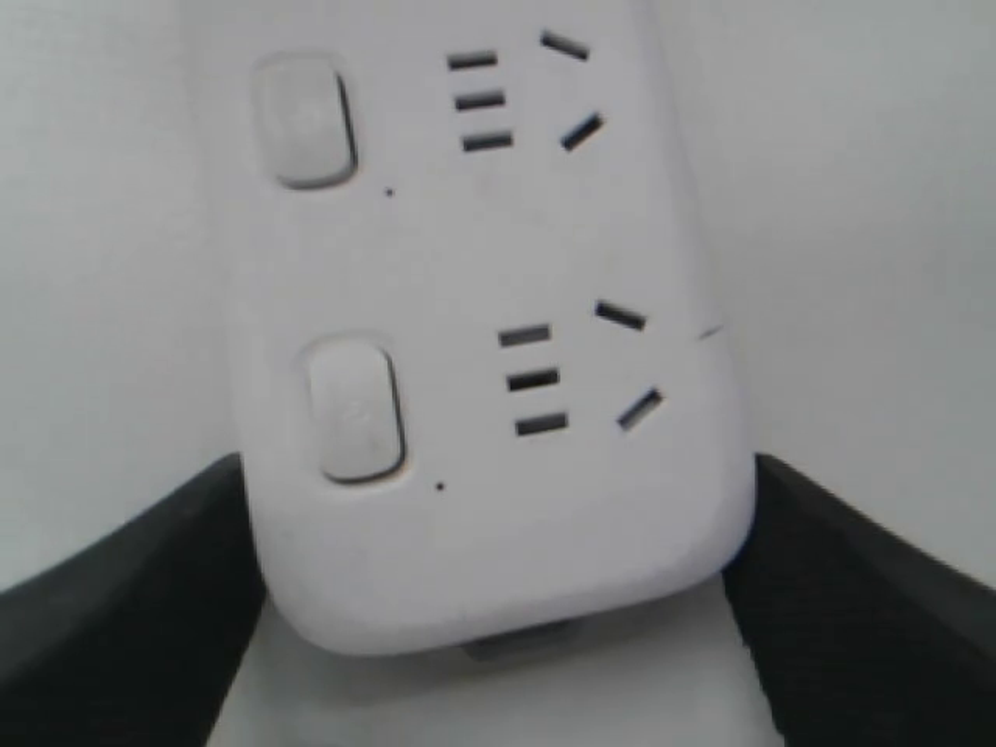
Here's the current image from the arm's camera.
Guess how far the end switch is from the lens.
about 0.102 m
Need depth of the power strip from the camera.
about 0.107 m
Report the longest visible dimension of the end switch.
about 0.019 m
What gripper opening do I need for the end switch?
about 0.011 m
